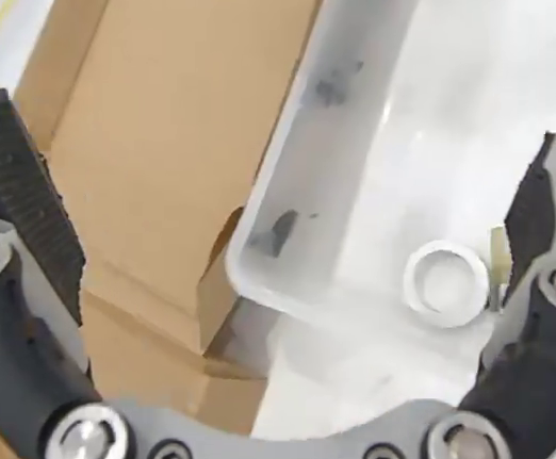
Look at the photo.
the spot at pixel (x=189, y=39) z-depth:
0.422 m
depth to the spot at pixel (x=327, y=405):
0.340 m
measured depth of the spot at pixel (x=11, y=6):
2.295 m
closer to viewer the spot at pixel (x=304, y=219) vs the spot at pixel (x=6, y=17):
The spot at pixel (x=304, y=219)
